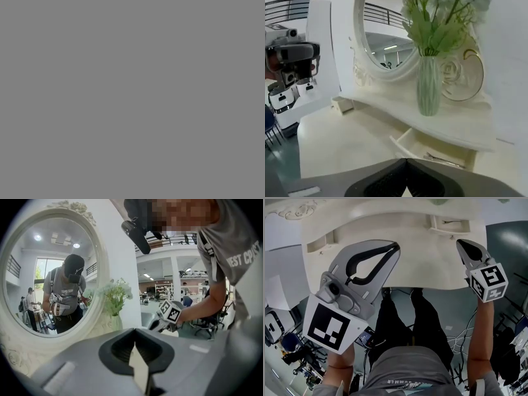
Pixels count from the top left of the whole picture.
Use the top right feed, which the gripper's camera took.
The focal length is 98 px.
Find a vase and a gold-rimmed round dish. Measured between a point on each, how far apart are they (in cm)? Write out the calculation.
Vase: pixel (428, 86), depth ≈ 19.1 cm
Gold-rimmed round dish: pixel (466, 77), depth ≈ 21.2 cm
Offset in the image plane ≈ 10.5 cm
Depth offset = 21.2 − 19.1 = 2.1 cm
Distance = √(offset in the image plane² + depth offset²) = √(10.5² + 2.1²) = 10.7 cm
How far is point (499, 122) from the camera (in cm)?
20.0
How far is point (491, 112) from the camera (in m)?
0.204
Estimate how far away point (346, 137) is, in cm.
31.2
